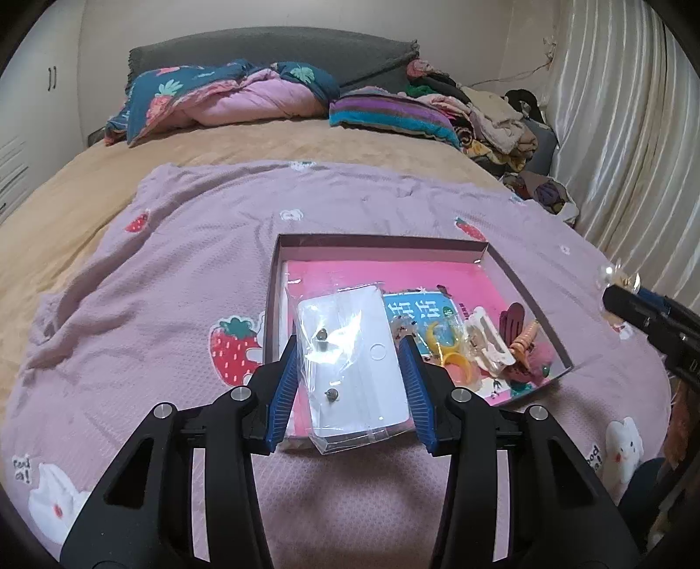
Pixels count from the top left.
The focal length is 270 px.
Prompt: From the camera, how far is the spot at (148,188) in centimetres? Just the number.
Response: 40.4

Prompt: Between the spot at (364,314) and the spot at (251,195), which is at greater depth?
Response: spot at (251,195)

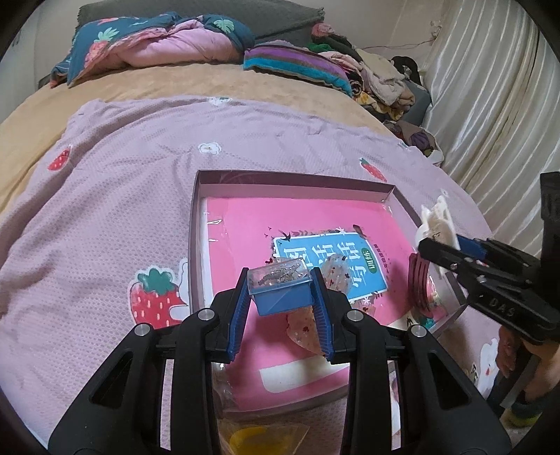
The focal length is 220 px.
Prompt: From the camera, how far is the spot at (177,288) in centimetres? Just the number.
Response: 16.3

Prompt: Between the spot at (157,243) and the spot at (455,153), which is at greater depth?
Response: spot at (455,153)

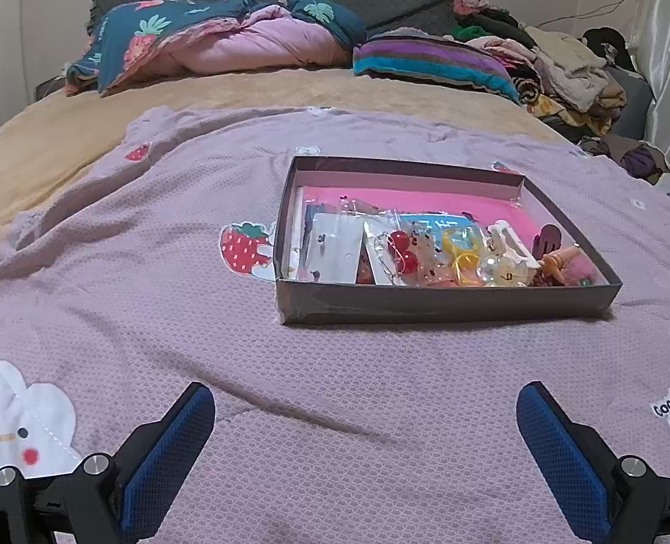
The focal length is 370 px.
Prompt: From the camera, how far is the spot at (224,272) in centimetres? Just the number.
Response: 30.4

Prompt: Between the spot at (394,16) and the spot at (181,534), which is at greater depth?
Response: spot at (394,16)

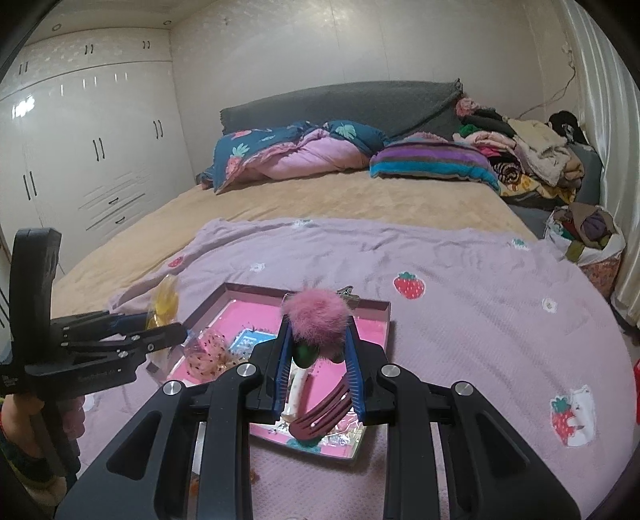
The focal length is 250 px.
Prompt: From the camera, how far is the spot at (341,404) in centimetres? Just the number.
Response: 24.4

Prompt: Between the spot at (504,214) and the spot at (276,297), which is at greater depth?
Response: spot at (504,214)

